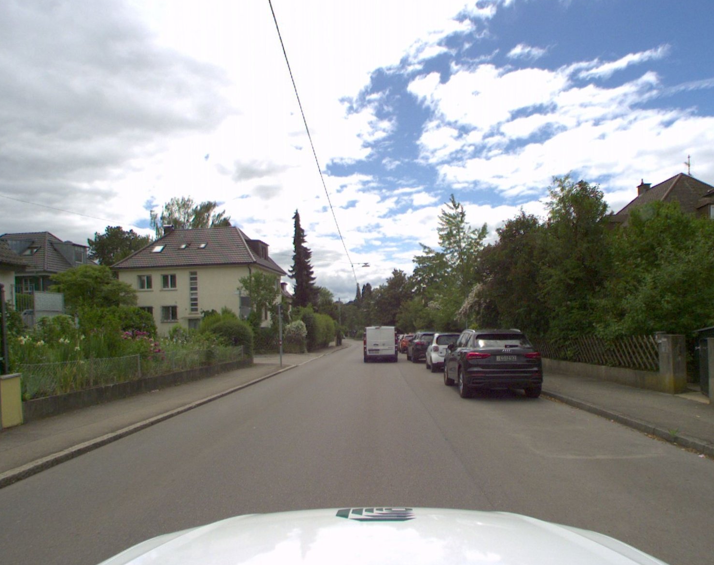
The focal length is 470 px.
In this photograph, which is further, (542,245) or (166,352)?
(166,352)

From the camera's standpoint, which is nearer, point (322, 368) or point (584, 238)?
point (584, 238)

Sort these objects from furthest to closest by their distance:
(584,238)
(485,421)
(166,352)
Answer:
(166,352) > (584,238) > (485,421)

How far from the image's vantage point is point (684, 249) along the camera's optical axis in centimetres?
1203

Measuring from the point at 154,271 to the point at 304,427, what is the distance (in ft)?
123

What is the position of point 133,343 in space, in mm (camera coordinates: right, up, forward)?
(-5899, -1628, 12445)

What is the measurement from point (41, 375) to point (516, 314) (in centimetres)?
1517

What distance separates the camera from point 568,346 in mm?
14176

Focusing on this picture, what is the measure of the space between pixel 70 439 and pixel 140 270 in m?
37.3

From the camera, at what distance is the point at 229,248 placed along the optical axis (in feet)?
135

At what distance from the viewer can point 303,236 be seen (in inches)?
2290

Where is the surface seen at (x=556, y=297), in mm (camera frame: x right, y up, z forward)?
(6177, -477, 14365)

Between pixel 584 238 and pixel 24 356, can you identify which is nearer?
pixel 24 356

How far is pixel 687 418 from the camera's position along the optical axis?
6.64 meters

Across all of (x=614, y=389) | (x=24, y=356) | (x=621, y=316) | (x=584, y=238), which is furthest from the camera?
(x=584, y=238)

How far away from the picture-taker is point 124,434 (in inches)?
288

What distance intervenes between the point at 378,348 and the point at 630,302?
14855mm

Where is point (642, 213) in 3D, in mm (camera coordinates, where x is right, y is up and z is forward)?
(7357, 1728, 12067)

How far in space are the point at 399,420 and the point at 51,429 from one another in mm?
5545

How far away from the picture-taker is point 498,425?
7.11 metres

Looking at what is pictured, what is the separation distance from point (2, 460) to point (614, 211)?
1482cm

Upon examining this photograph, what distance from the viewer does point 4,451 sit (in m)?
5.83

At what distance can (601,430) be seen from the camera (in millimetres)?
6678
